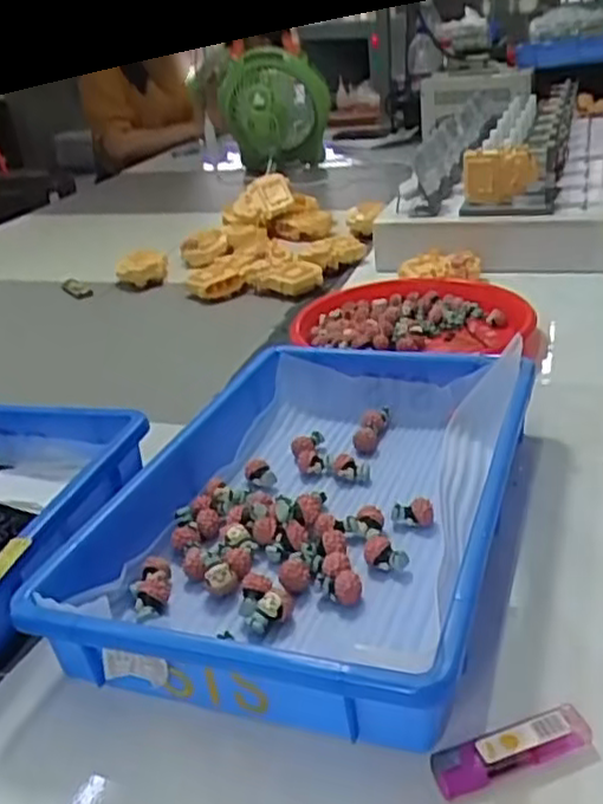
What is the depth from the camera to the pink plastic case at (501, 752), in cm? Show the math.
Edge pixels: (434, 779), (585, 722)
Real span across the view ≈ 7.8 cm
Apparent span = √((585 − 434)² + (779 − 722)²) = 161 px
Focal length ≈ 760 px
Depth = focal length × real span ÷ apparent span = 760 × 7.8 ÷ 161 = 36.8 cm
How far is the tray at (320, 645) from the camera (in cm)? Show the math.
Edge pixels: (12, 599), (479, 599)
Real span across the view ≈ 32.8 cm
Apparent span = 479 − 12 = 467 px
Depth = focal length × real span ÷ apparent span = 760 × 32.8 ÷ 467 = 53.4 cm
